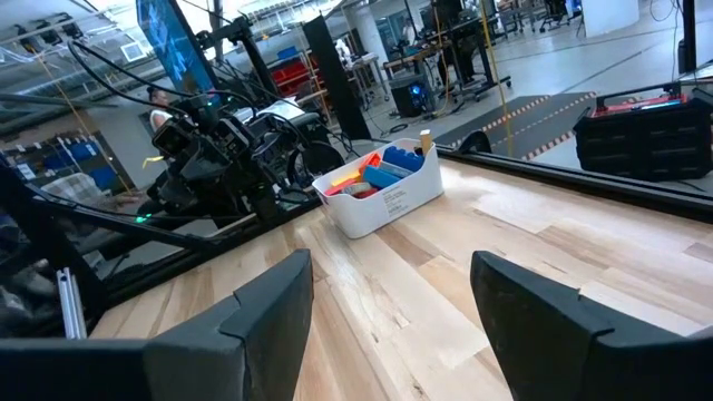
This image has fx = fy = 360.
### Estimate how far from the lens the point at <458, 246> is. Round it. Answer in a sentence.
The point at <458, 246> is at a depth of 44 centimeters.

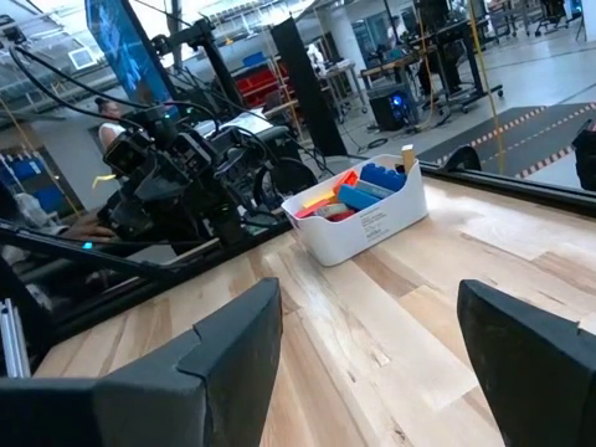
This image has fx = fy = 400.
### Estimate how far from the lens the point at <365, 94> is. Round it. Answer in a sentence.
The point at <365, 94> is at a depth of 476 centimeters.

